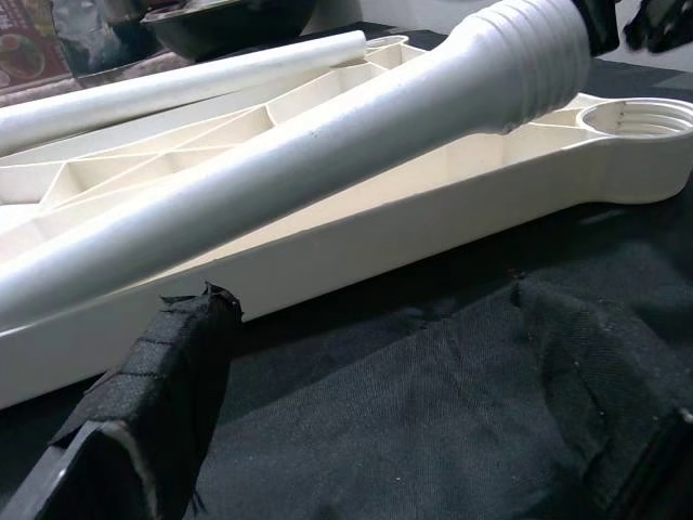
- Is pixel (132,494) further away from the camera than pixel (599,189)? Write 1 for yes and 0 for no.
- 0
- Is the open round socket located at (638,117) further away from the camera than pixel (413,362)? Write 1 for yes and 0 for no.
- 1
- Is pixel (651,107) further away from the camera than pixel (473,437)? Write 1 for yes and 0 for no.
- 1
